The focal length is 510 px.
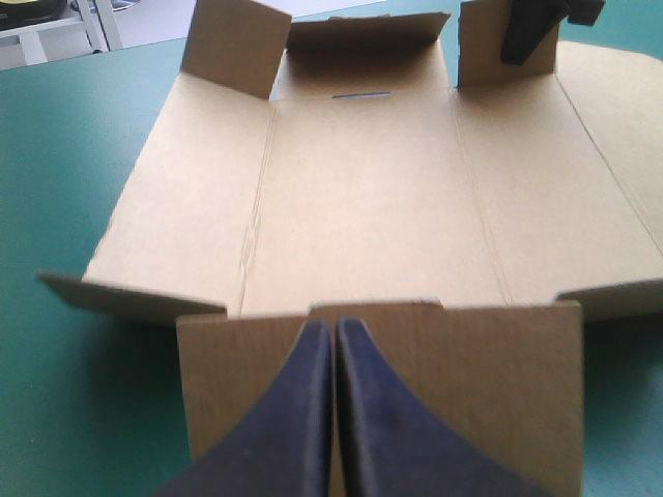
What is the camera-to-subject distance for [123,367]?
1.020 ft

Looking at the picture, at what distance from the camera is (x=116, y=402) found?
293 mm

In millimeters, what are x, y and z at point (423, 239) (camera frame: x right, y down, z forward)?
(59, 10, 315)

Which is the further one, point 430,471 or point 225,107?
point 225,107

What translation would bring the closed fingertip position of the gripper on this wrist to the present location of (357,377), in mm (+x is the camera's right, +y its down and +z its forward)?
(4, -5, -31)

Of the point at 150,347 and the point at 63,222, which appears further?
the point at 63,222

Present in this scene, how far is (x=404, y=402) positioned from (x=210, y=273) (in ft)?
0.744

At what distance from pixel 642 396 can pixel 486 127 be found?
0.667 ft

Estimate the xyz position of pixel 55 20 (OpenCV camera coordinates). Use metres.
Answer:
(-1.552, -1.160, 2.955)

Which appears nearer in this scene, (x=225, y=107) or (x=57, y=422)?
(x=57, y=422)

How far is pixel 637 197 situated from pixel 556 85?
13.6 centimetres

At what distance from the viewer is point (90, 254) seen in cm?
38.6

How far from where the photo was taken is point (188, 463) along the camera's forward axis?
0.265 meters

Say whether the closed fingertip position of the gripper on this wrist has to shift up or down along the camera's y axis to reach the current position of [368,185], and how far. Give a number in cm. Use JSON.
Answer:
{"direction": "up", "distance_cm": 5.8}

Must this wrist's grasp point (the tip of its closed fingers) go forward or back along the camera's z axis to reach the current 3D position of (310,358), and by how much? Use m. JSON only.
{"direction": "back", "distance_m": 0.024}

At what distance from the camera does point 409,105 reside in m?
0.425

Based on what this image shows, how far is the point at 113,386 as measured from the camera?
0.988 ft

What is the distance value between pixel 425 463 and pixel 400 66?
1.457 feet

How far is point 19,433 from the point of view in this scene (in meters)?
0.281

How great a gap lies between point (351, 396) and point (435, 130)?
0.335 m

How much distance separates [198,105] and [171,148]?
6.2cm

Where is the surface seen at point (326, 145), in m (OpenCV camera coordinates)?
(-0.001, -0.060, 0.398)

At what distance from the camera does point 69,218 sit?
420 millimetres

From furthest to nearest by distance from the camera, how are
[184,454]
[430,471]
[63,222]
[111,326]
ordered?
[63,222] > [111,326] > [184,454] > [430,471]

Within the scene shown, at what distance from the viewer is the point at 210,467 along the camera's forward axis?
6.5 centimetres

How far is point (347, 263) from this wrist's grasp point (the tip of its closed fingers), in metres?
0.188

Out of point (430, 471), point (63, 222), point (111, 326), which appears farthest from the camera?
point (63, 222)
